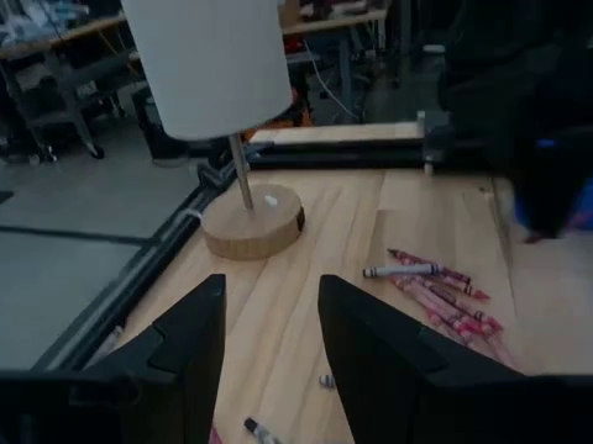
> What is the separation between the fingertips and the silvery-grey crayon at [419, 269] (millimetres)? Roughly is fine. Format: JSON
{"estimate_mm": 353}
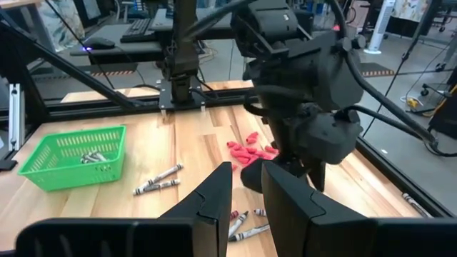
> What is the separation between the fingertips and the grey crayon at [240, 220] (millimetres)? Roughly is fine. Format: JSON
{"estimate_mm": 269}
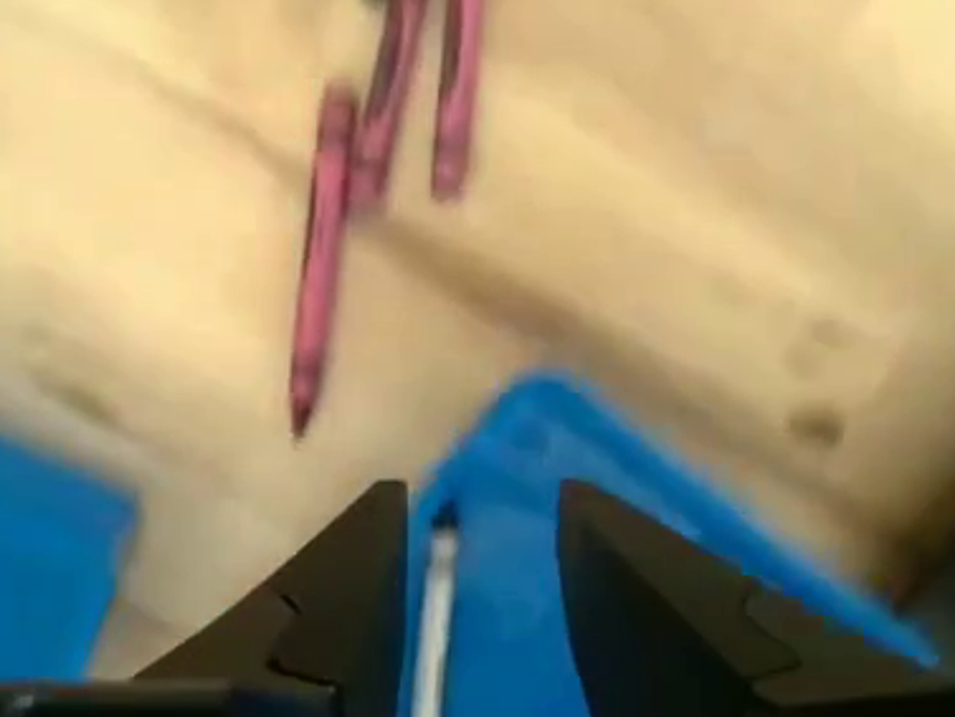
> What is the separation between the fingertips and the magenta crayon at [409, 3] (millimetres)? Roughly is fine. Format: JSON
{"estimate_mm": 143}
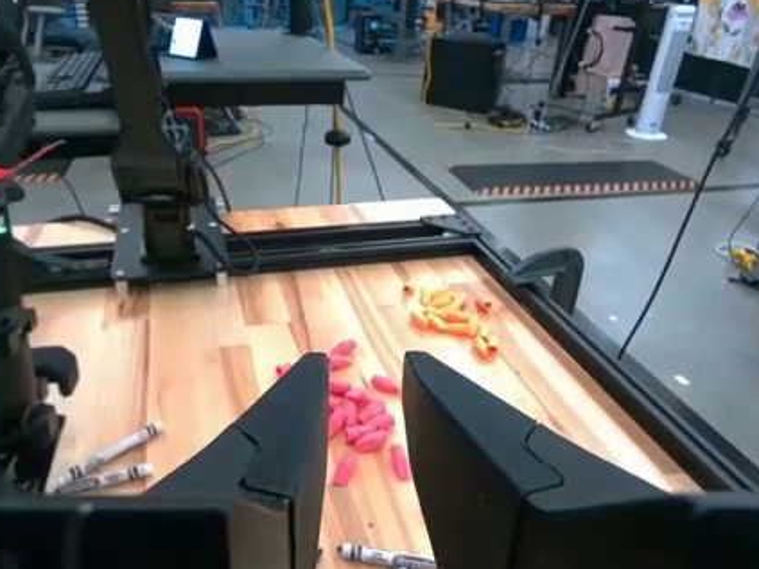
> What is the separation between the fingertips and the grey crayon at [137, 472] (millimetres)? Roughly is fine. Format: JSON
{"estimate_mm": 348}
